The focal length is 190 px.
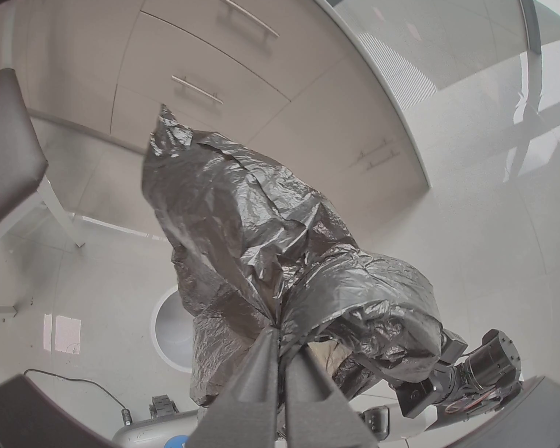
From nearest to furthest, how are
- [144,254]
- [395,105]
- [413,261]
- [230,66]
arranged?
[230,66] < [395,105] < [144,254] < [413,261]

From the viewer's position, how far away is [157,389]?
0.419 m

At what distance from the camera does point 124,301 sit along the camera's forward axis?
474 millimetres

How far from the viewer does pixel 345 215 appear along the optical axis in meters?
1.118

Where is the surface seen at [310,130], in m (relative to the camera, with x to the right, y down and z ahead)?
(0.097, -0.302, 0.575)

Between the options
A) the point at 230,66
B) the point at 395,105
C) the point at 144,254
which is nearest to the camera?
the point at 230,66

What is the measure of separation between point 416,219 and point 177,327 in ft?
3.738

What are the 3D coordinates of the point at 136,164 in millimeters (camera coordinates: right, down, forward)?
(-589, -250, 643)

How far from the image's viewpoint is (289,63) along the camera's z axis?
0.377 metres

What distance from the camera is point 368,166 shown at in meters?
0.724

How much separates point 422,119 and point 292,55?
1004mm

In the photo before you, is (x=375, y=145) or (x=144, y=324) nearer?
(x=144, y=324)

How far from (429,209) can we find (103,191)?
1.405m

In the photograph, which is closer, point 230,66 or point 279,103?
point 230,66

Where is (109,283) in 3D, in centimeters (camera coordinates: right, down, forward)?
(-54.9, 18.8, 46.0)

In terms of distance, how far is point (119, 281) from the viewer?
48.7cm

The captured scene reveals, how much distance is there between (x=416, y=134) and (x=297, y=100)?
33.88 inches

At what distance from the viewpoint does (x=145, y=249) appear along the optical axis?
584 mm

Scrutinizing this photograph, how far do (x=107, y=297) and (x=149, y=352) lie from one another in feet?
0.740

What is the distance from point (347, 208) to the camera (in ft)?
3.445

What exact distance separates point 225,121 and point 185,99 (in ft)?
0.448

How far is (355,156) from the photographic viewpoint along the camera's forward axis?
2.220 feet

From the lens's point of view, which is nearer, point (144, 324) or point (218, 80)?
point (218, 80)
